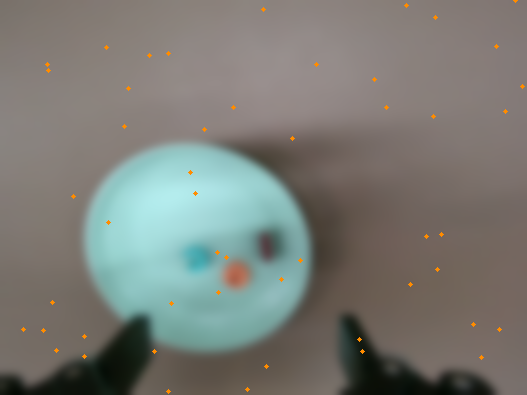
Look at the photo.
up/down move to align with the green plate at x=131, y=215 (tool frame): Up 1.5 inches
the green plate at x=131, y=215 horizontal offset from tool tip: Left 4.3 inches
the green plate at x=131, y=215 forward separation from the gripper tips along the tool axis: 4.9 inches
